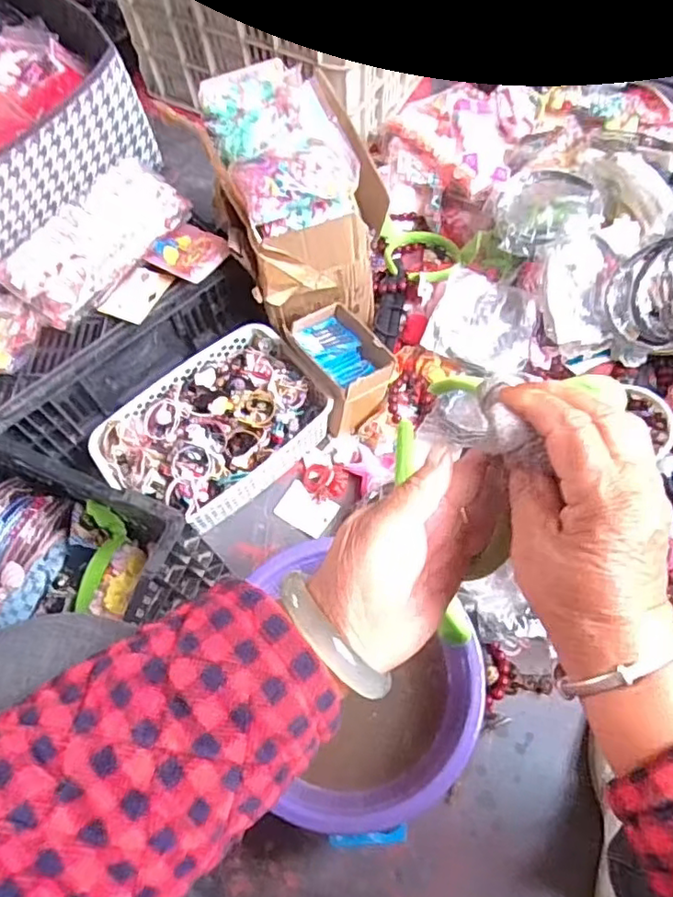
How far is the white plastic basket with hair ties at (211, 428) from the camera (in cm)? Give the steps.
Opposite edges: (111, 488), (290, 350)
Real span ≈ 30.9 cm
Apparent span = sqrt((290 - 111)^2 + (488 - 350)^2) = 226 px
Focal length ≈ 610 px
Distance from the camera = focal length * real span / apparent span = 610 * 30.9 / 226 = 83.4 cm
